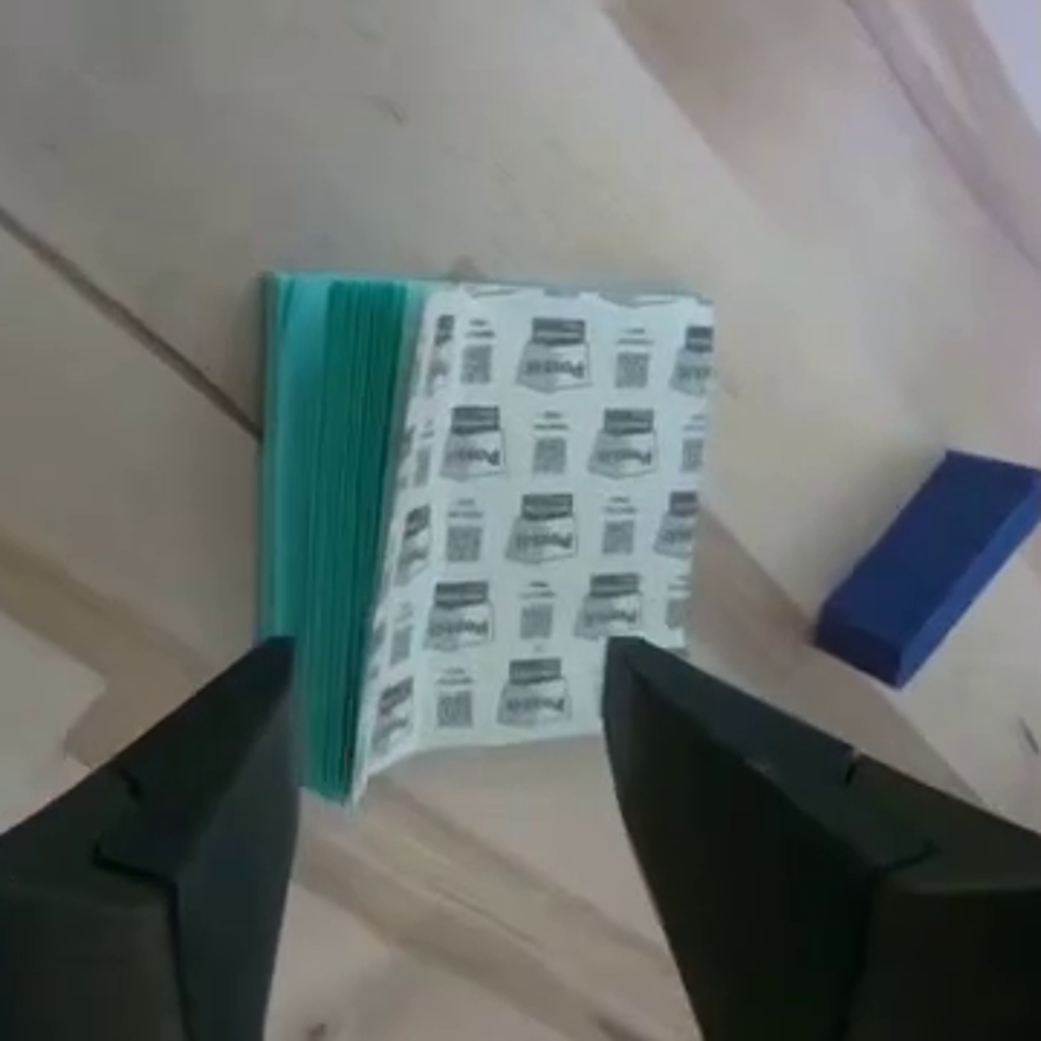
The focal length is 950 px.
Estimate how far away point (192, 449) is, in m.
0.144
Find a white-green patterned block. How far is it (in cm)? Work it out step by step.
Location: (507, 521)
Endpoints: (487, 284), (487, 744)
Size in pixels = 744 - 284 = 460 px
Actual size ≈ 7.6 cm
Distance from the camera = focal length × actual size / size in pixels = 950 × 7.6 / 460 = 15.7 cm
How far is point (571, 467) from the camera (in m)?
0.157
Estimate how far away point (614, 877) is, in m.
0.191
